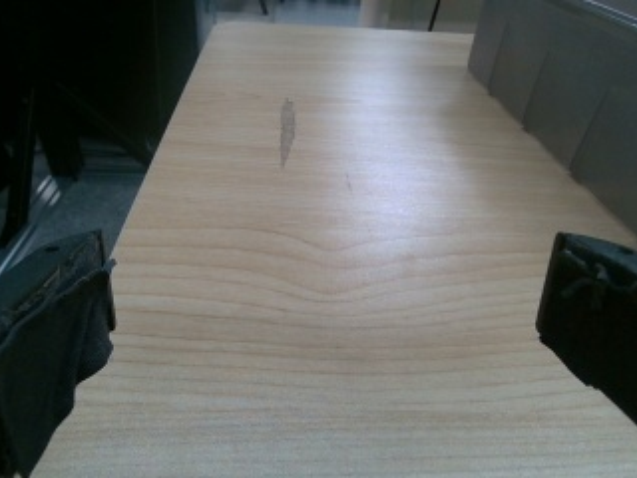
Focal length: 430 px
Estimate the distance between the camera and point <40, 166>. (Unit: cm)
Answer: 106.0 centimetres.
Please tell me the depth of point <180, 114> as seen from the camera. (Unit: cm)
Answer: 26.8 centimetres.
What's the camera's distance to point <277, 353>? (Unit: cm)
Answer: 14.2 centimetres.
Now find how far point <140, 132> is from point <277, 353>. (Unit: cm)
Answer: 108.6 centimetres.
What's farther from the viewpoint: point <614, 425> or point <140, 132>?
Answer: Point <140, 132>.
